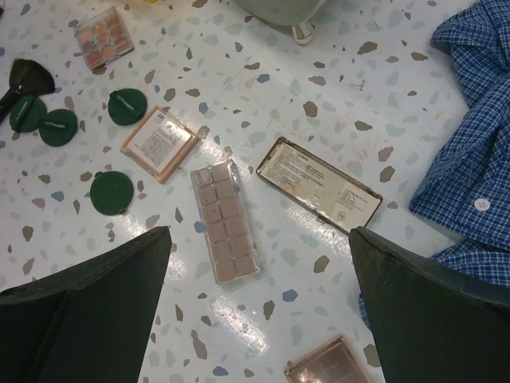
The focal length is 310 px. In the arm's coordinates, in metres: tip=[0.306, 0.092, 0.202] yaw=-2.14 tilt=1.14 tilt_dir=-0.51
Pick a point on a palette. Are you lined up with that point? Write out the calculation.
Palette: pixel (217, 183)
Where the gripper would land if lowered vertically: (285, 259)
Offset right in the picture ≈ -0.073 m
Offset up in the picture ≈ 0.083 m
Picture right, in the arm's axes = (cos(yaw), sin(yaw)) = (cos(-2.14), sin(-2.14)) = (-0.539, -0.842)
Picture up, in the arm's axes = (-sin(yaw), cos(yaw)) = (0.842, -0.539)
Move = offset right × picture right + offset up × picture up = -0.073 × (-0.539, -0.842) + 0.083 × (0.842, -0.539) = (0.109, 0.017) m
Goal = tip + move = (0.306, 0.092) + (0.109, 0.017) = (0.415, 0.109) m
Length of the move = √(0.109² + 0.017²) = 0.110 m
Lined up (within 0.02 m)? 0.110 ≥ 0.02, so no
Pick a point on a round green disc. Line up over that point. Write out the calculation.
Round green disc: pixel (112, 191)
Where the gripper would land if lowered vertically: (285, 259)
Offset right in the picture ≈ -0.202 m
Offset up in the picture ≈ 0.081 m
Picture right, in the arm's axes = (cos(yaw), sin(yaw)) = (cos(-2.14), sin(-2.14)) = (-0.539, -0.842)
Picture up, in the arm's axes = (-sin(yaw), cos(yaw)) = (0.842, -0.539)
Move = offset right × picture right + offset up × picture up = -0.202 × (-0.539, -0.842) + 0.081 × (0.842, -0.539) = (0.177, 0.126) m
Goal = tip + move = (0.306, 0.092) + (0.177, 0.126) = (0.483, 0.218) m
Length of the move = √(0.177² + 0.126²) = 0.217 m
Lined up already (within 0.02 m)? 0.217 ≥ 0.02, so no
